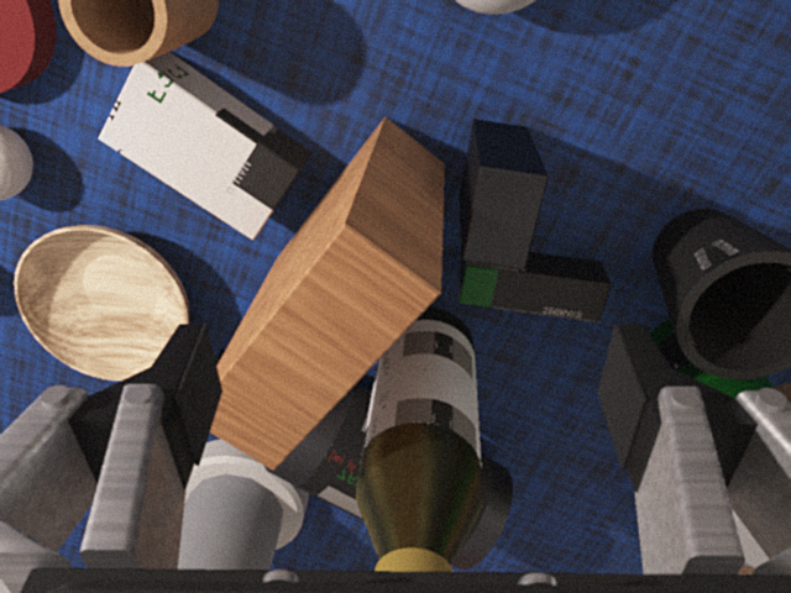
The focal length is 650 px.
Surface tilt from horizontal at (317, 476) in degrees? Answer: 2°
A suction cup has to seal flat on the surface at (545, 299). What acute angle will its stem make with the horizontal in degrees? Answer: 90°
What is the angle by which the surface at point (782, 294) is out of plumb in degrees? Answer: 7°
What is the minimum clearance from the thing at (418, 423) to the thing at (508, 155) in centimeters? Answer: 7 cm
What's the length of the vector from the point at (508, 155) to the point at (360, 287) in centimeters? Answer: 10 cm
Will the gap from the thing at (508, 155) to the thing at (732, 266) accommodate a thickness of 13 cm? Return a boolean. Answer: False
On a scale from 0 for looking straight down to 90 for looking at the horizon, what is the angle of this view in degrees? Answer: 28°
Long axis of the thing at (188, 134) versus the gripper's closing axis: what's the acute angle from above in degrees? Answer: 36°
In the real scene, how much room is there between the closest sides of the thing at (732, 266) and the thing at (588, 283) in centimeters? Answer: 2 cm
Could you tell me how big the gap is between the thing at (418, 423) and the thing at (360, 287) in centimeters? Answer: 4 cm
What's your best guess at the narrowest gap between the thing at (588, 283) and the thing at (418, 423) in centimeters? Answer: 2 cm
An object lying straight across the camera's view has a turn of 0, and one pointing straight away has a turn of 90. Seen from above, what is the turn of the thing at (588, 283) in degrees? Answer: 7°
